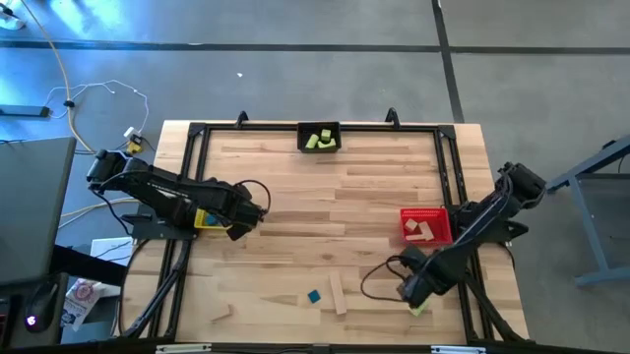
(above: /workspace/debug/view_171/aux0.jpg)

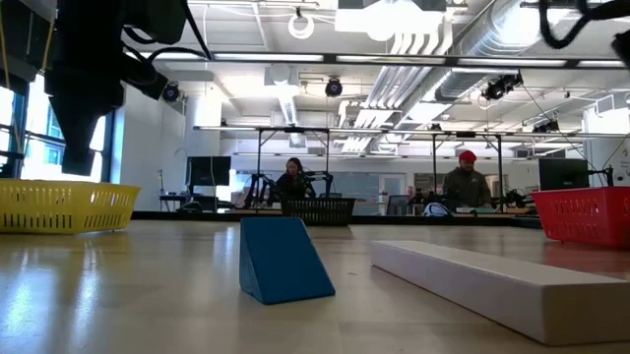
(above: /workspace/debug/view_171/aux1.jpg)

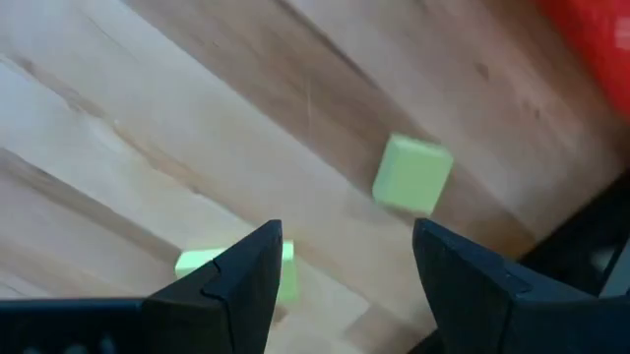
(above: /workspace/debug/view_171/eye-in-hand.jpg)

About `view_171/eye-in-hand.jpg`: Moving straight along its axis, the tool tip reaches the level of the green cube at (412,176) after 6.0 centimetres.
